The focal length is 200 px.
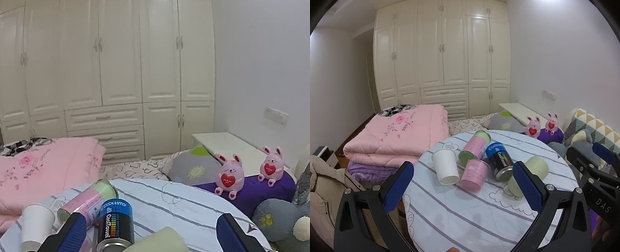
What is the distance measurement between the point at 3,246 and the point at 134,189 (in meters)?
0.354

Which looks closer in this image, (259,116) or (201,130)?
(259,116)

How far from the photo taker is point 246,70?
1517 mm

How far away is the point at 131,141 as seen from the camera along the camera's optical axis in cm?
205.2

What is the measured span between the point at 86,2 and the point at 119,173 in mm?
1687

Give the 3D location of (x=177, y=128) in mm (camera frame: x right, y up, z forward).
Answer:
(240, -27, 2126)

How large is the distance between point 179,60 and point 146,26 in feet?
1.581

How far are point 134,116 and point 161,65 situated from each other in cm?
59.2

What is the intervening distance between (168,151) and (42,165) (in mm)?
1397

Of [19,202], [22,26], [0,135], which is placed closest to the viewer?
[19,202]

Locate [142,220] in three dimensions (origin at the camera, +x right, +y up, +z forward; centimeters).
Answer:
(-2.5, -19.3, 37.5)

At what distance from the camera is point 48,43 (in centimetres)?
167.2

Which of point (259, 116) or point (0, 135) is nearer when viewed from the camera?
point (259, 116)

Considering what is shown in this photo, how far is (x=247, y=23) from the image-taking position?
1377mm

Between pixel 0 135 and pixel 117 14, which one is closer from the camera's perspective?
pixel 117 14

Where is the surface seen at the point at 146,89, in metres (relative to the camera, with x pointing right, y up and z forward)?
(-0.088, 0.365, 1.974)

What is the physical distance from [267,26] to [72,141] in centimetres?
169.5

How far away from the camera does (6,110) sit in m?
1.705

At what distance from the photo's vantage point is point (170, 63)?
196.0 centimetres

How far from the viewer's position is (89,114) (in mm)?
1913

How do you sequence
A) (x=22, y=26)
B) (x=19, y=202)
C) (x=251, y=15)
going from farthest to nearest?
(x=22, y=26) → (x=251, y=15) → (x=19, y=202)

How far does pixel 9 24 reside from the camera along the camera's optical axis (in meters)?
1.506

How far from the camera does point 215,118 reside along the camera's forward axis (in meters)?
2.124
